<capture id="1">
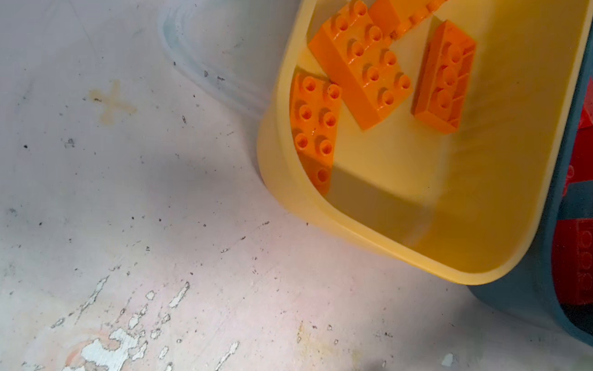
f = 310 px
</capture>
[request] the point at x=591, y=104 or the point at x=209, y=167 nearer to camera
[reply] point at x=209, y=167
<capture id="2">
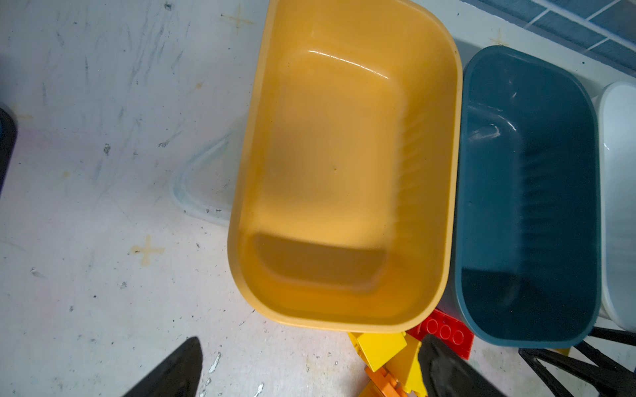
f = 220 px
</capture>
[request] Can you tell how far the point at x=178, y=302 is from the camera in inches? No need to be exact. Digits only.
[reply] 7
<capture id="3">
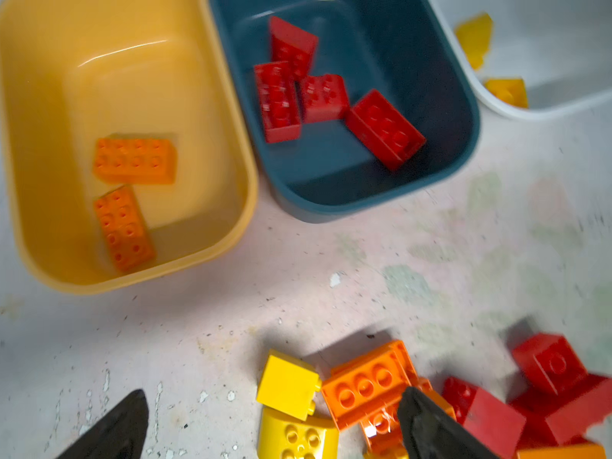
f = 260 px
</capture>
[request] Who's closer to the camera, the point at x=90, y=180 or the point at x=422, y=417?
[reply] point at x=422, y=417
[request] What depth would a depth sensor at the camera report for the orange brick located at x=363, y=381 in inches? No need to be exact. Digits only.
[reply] 8
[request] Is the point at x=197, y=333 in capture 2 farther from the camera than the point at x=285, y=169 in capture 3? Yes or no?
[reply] no
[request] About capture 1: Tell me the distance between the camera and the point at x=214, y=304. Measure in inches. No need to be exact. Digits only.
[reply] 7
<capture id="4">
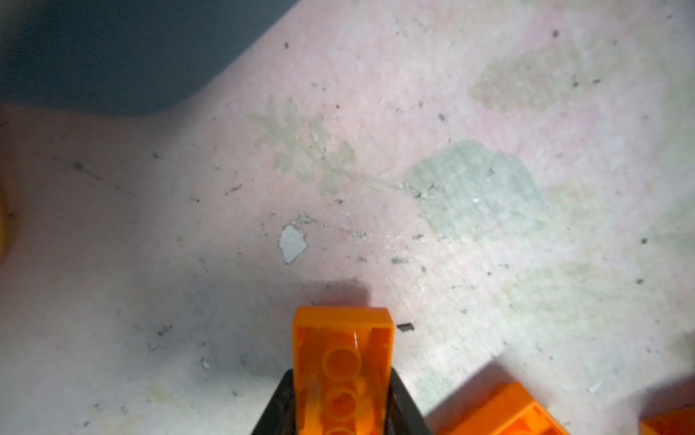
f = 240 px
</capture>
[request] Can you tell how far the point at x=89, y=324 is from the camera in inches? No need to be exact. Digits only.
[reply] 4
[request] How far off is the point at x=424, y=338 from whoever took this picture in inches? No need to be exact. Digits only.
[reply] 4
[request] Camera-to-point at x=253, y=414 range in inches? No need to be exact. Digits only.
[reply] 4
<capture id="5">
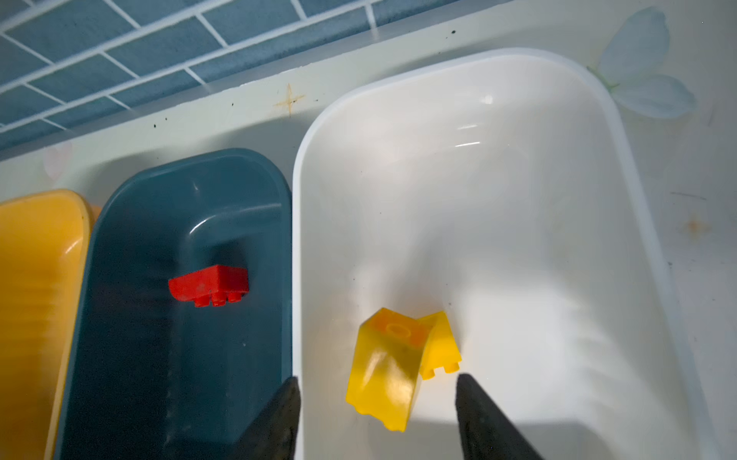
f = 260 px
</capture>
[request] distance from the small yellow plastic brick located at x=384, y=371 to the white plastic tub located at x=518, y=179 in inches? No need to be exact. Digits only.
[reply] 6
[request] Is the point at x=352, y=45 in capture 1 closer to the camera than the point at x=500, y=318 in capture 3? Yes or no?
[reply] yes
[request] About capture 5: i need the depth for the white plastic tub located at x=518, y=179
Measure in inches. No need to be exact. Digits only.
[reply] 7
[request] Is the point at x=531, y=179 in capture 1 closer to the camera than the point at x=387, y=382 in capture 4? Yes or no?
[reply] no
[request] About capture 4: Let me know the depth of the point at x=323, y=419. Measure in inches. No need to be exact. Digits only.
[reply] 3
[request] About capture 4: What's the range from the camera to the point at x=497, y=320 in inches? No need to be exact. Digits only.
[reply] 4
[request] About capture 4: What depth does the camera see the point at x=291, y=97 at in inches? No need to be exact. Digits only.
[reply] 3
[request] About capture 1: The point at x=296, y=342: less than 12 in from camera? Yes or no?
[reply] yes
